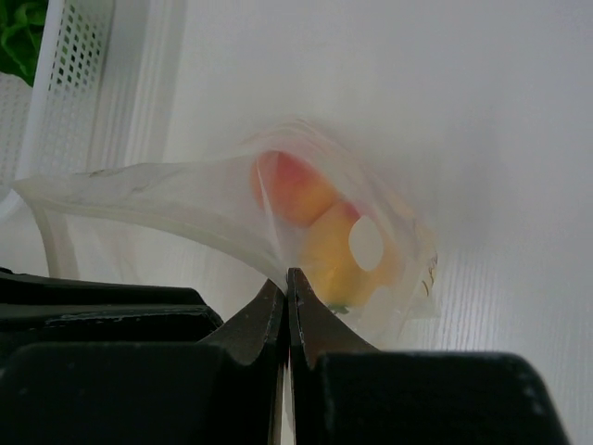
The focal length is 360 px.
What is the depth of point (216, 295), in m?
0.358
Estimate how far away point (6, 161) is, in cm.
42.3
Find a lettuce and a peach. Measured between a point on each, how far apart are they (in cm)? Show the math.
Lettuce: pixel (21, 18), depth ≈ 34.0 cm
Peach: pixel (299, 195), depth ≈ 35.2 cm
Difference in the image plane ≈ 31.1 cm
Depth difference = 35.2 − 34.0 = 1.2 cm
Total distance = √(difference in the image plane² + depth difference²) = √(31.1² + 1.2²) = 31.1 cm
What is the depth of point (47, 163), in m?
0.324
